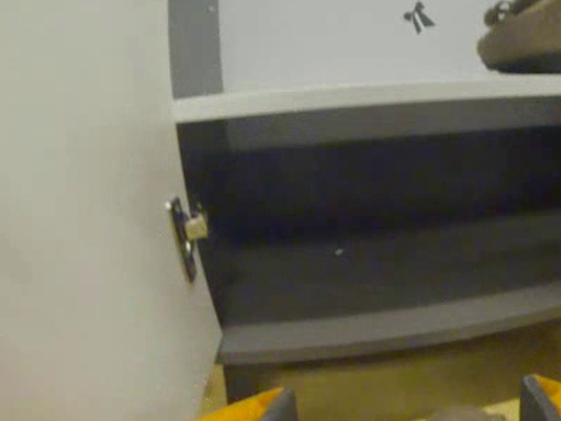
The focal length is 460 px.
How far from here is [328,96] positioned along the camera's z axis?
0.244 meters

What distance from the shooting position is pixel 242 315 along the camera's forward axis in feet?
1.158

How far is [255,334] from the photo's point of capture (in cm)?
32.5

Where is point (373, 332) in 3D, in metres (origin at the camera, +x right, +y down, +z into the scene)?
(0.061, 0.098, 0.300)

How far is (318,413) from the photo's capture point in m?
0.360

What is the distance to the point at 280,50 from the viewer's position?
536 mm

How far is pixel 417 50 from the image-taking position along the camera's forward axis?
518mm

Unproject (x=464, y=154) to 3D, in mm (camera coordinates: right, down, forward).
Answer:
(220, -75, 509)

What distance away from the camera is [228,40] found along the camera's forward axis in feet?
1.739

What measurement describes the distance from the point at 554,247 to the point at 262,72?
41.1 centimetres

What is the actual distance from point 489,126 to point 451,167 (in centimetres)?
7.7

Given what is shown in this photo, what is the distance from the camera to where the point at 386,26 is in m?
0.513

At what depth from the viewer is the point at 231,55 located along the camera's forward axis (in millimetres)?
538

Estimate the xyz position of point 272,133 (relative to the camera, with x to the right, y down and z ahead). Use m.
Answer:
(-0.011, -0.100, 0.517)
